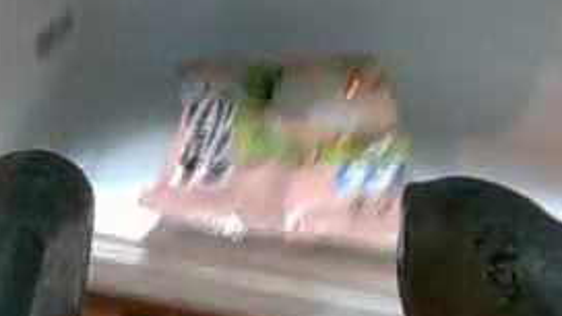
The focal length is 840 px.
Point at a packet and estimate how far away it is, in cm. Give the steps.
Position in the image: (290, 151)
Endpoints: (174, 136), (408, 159)
Apparent span = sqrt((408 - 174)**2 + (159 - 136)**2) = 235 px
Real span ~ 11.7 cm
Distance from the camera = focal length * real span / apparent span = 840 * 11.7 / 235 = 41.8 cm
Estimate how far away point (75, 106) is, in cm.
47.1
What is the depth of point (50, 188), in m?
0.09
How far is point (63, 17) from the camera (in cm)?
45.4
